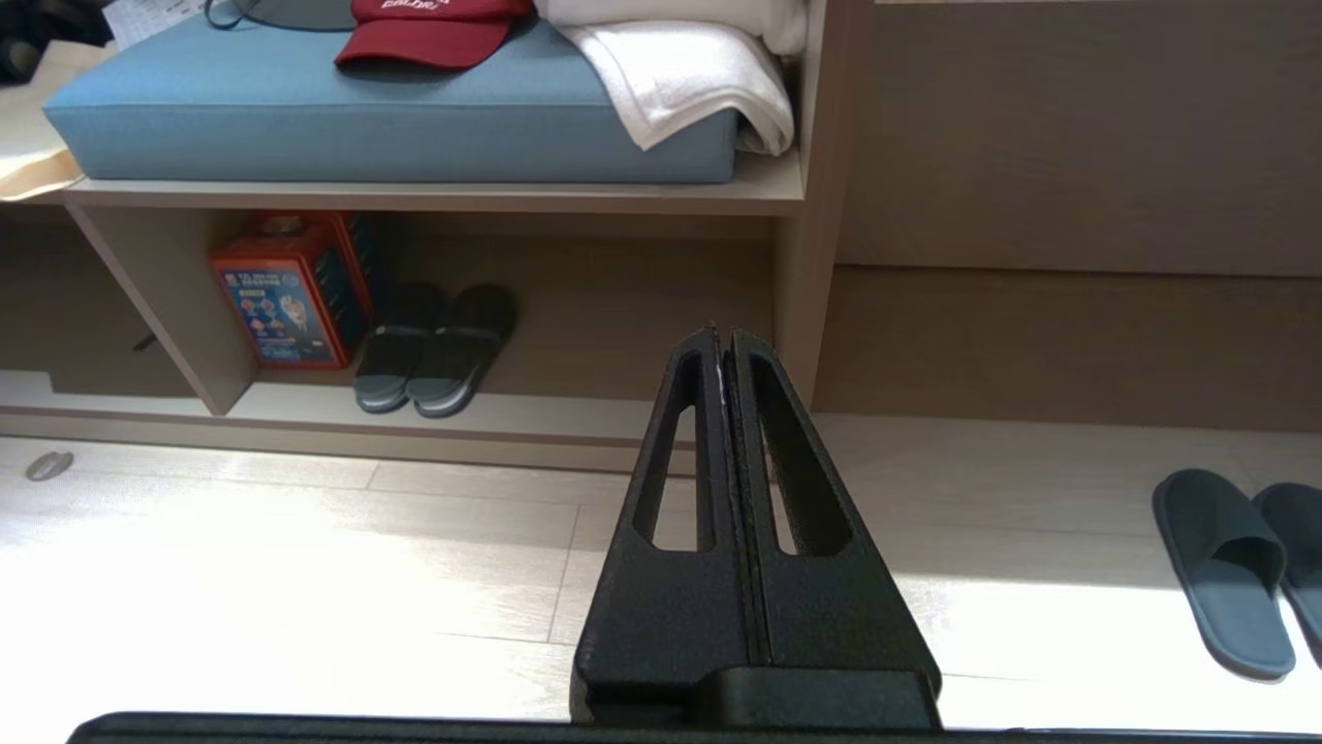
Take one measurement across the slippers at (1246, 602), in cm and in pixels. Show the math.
Physical size ≈ 26.2 cm
Edges: (1192, 469), (1277, 679)
Size in pixels = sqrt((1277 - 1192)^2 + (679 - 469)^2) = 227 px
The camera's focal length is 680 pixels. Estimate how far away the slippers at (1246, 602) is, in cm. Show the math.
Depth = focal length * physical size / size in pixels = 680 * 26.2 / 227 = 78.5 cm
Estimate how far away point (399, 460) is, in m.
0.985
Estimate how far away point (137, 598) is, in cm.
83.7
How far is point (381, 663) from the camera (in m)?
0.771
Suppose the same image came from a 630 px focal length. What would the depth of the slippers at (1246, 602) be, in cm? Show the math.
Depth = focal length * physical size / size in pixels = 630 * 26.2 / 227 = 72.7 cm
